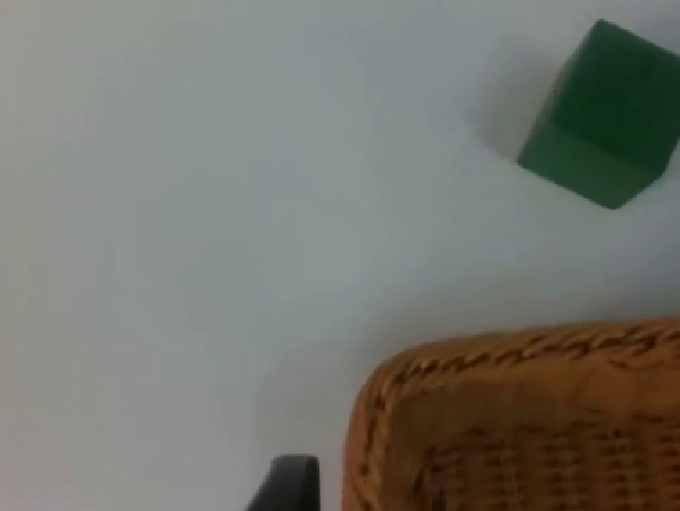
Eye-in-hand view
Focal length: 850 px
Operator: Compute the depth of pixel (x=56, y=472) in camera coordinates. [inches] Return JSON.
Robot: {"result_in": 13.1}
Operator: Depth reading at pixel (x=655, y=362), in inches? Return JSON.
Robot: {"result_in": 11.6}
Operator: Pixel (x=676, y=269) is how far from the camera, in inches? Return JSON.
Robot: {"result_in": 14.3}
